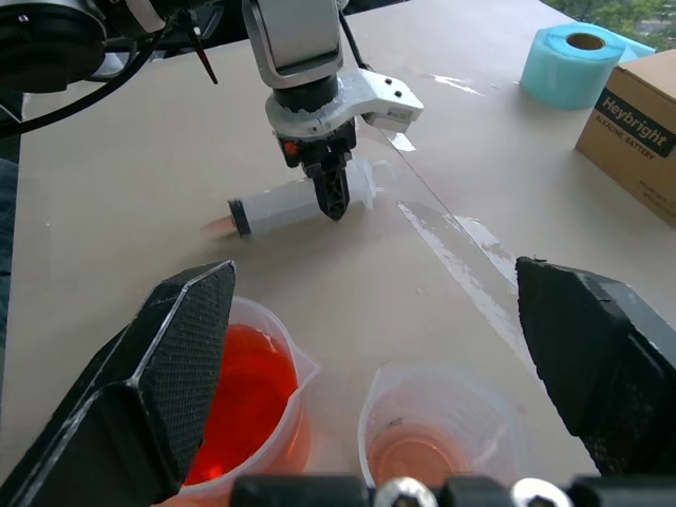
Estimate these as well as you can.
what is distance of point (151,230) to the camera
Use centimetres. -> 38 centimetres
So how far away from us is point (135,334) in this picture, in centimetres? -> 7 centimetres
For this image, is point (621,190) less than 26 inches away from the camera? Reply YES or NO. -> YES
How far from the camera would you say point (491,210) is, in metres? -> 0.37 metres
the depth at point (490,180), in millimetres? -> 396 millimetres
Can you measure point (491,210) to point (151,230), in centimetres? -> 31 centimetres
